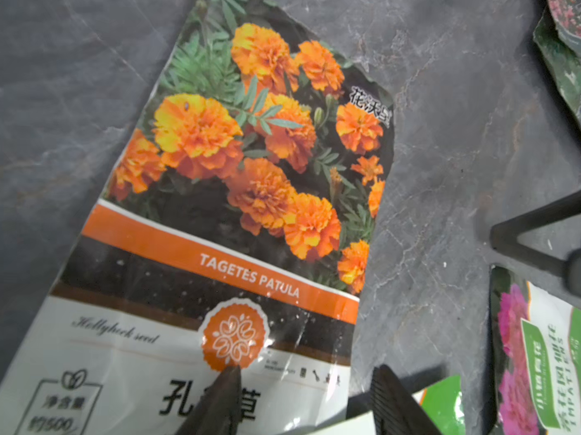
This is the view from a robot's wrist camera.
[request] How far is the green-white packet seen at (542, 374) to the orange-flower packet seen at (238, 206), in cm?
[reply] 23.2
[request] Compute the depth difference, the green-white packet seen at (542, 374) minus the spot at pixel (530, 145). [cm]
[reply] -5.5
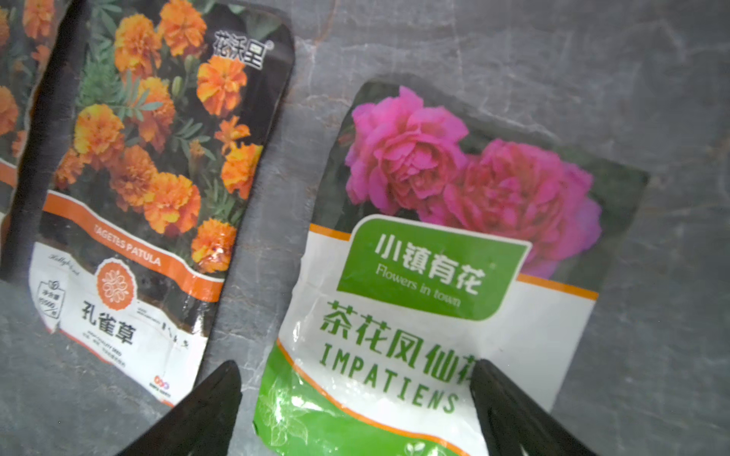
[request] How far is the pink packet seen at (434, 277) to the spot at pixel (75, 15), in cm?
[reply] 21.0
